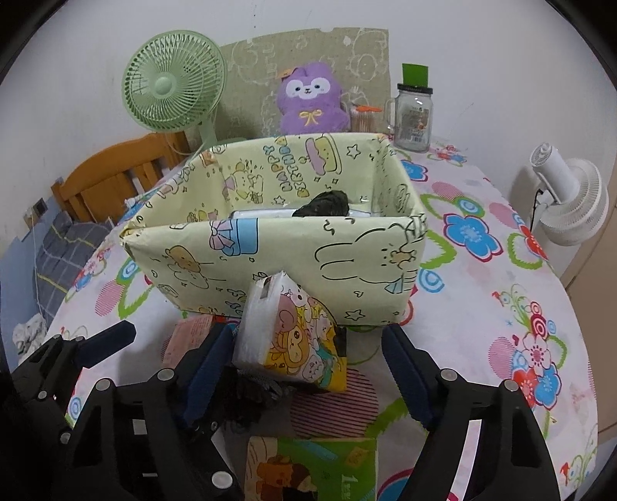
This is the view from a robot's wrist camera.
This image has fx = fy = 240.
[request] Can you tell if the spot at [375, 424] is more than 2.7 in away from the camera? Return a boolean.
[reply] true
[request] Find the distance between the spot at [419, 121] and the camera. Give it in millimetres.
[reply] roughly 358 mm
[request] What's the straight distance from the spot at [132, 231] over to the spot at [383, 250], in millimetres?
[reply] roughly 157 mm
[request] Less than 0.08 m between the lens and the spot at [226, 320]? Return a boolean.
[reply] false
